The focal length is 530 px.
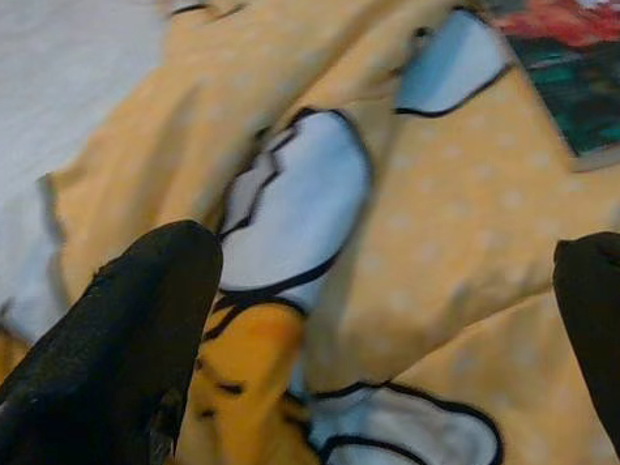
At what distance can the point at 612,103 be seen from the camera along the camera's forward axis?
0.267m

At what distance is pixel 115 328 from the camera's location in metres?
0.067

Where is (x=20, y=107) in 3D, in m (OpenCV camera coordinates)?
(-0.329, -0.142, 0.617)

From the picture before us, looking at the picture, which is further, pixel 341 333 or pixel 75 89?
pixel 75 89

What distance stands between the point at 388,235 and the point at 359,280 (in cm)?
2.8

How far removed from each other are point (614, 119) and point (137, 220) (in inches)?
10.40

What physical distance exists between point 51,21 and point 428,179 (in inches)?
30.03

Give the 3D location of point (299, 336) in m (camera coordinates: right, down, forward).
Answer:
(-0.005, 0.049, 0.252)

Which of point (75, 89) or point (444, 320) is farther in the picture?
point (75, 89)

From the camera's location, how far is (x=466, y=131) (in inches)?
11.89

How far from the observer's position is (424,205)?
0.278 metres

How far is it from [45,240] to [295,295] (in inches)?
8.21

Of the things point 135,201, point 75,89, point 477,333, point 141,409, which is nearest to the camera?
point 141,409

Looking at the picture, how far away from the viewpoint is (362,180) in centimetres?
28.5

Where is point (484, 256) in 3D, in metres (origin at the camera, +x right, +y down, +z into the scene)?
(0.084, 0.012, 0.252)

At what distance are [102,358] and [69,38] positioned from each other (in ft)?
2.549

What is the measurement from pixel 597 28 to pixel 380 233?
188mm

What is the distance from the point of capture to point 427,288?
0.842ft

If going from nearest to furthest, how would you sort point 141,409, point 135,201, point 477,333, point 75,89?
point 141,409 < point 477,333 < point 135,201 < point 75,89

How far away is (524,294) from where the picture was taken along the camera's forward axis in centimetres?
24.3

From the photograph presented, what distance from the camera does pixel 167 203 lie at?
0.304m

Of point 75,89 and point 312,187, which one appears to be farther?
point 75,89

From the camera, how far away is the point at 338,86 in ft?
0.998
